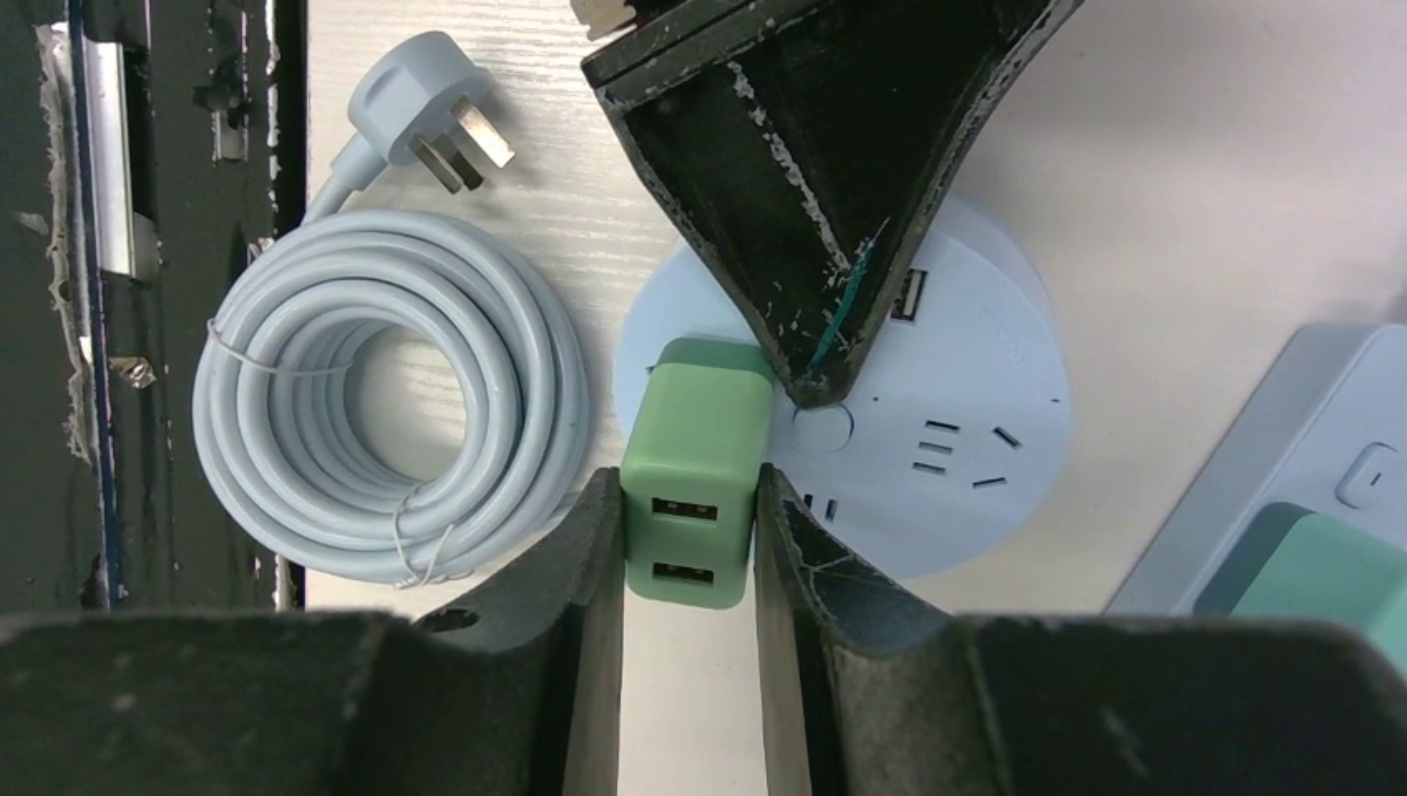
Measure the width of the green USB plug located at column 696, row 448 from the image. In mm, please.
24mm.
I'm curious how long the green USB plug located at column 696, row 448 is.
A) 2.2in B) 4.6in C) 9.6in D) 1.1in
A) 2.2in
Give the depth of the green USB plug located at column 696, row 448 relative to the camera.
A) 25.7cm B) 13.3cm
B) 13.3cm
